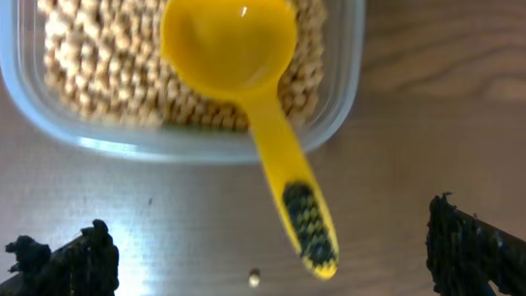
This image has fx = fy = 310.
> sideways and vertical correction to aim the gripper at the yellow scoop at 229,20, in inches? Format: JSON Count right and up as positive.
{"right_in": -0.6, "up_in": 2.2}
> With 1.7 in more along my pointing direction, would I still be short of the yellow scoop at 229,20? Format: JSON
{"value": true}
